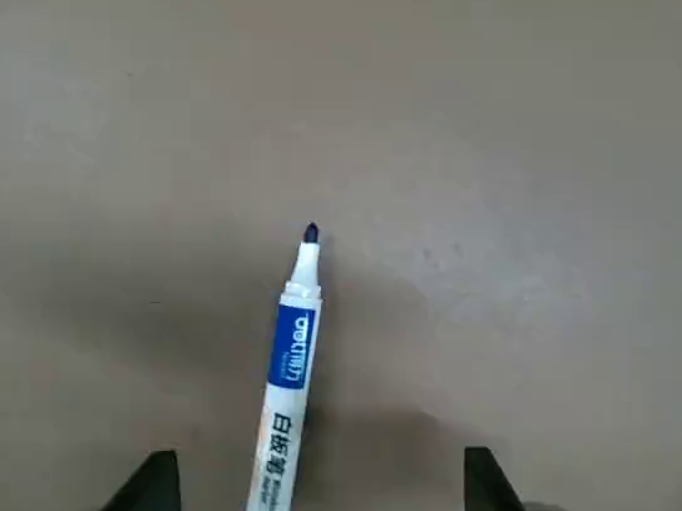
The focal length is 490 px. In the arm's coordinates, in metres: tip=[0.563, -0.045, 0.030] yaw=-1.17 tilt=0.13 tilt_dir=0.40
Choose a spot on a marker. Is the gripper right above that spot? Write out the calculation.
Marker: pixel (285, 381)
Where the gripper would land: (329, 430)
Gap right in the picture ≈ -0.015 m
Gap up in the picture ≈ 0.021 m
Picture right, in the arm's axes = (cos(yaw), sin(yaw)) = (cos(-1.17), sin(-1.17)) = (0.390, -0.921)
Picture up, in the arm's axes = (-sin(yaw), cos(yaw)) = (0.921, 0.390)
Move = gap right * picture right + gap up * picture up = -0.015 * (0.390, -0.921) + 0.021 * (0.921, 0.390) = (0.013, 0.022) m
New position = tip + move = (0.563, -0.045) + (0.013, 0.022) = (0.576, -0.023) m
Length of the move = sqrt(0.013^2 + 0.022^2) = 0.026 m
Lined up (within 0.02 m)? 0.026 >= 0.02, so no
